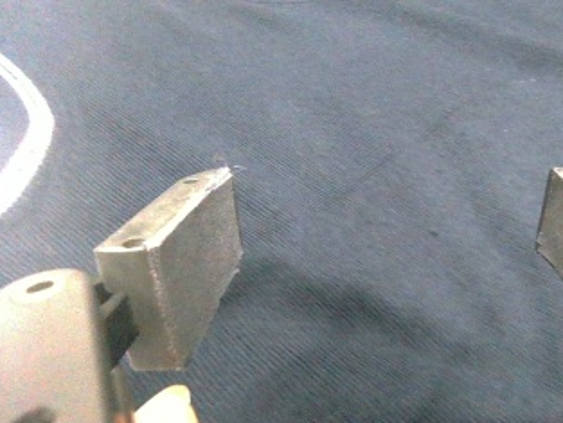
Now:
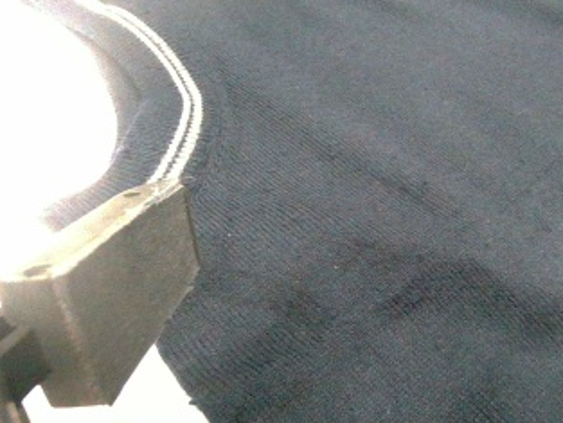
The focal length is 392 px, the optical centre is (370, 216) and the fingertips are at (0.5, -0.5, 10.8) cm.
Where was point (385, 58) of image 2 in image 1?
[249, 70]
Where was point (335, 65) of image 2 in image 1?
[198, 81]
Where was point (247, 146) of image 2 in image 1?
[95, 166]
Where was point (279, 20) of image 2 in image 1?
[152, 39]
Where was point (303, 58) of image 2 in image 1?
[167, 76]
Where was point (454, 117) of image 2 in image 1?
[303, 124]
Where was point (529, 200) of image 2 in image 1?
[354, 197]
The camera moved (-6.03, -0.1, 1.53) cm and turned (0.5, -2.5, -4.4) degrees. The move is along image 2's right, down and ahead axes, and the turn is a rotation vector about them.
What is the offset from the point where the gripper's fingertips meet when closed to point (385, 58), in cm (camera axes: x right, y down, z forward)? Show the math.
In image 1: (249, 70)
Lens distortion: small
With the camera's turn undone = (249, 70) rotated by (-0.5, 2.5, 4.4) degrees = (279, 68)
Disparity in x = 279 − 385 = -106 px
Pixels from centre = 279 − 370 = -91 px
Depth = (focal length × move right − pixels from centre × move ahead) ÷ disparity = (392 × (-6.03) − (-91) × 1.53) ÷ (-106) = (-2363.76 − (-139.23)) ÷ (-106) = -2224.53 ÷ (-106) = 21.0 cm
Right of the camera = (x − centre x) × depth ÷ focal length = (385 − 370) × 21.0 ÷ 392 = 0.8 cm
Down from the camera = (y − centre y) × depth ÷ focal length = (58 − 216) × 21.0 ÷ 392 = -8.5 cm
From the fingertips = (right, down, depth) − fingertips = (0.8, -8.5, 21.0) − (0.5, -0.5, 10.8) = (0.3, -8.0, 10.2) cm
If I closed now, would that point be between the fingertips? no
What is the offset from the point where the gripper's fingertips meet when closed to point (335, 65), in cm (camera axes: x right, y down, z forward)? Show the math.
In image 1: (198, 81)
Lens distortion: small
With the camera's turn undone = (198, 81) rotated by (-0.5, 2.5, 4.4) degrees = (229, 75)
Disparity in x = 229 − 335 = -106 px
Pixels from centre = 229 − 370 = -141 px
Depth = (focal length × move right − pixels from centre × move ahead) ÷ disparity = (392 × (-6.03) − (-141) × 1.53) ÷ (-106) = (-2363.76 − (-215.73)) ÷ (-106) = -2148.03 ÷ (-106) = 20.3 cm
Right of the camera = (x − centre x) × depth ÷ focal length = (335 − 370) × 20.3 ÷ 392 = -1.8 cm
Down from the camera = (y − centre y) × depth ÷ focal length = (65 − 216) × 20.3 ÷ 392 = -7.8 cm
From the fingertips = (right, down, depth) − fingertips = (-1.8, -7.8, 20.3) − (0.5, -0.5, 10.8) = (-2.3, -7.3, 9.5) cm
If I closed now, would that point be between the fingertips? no
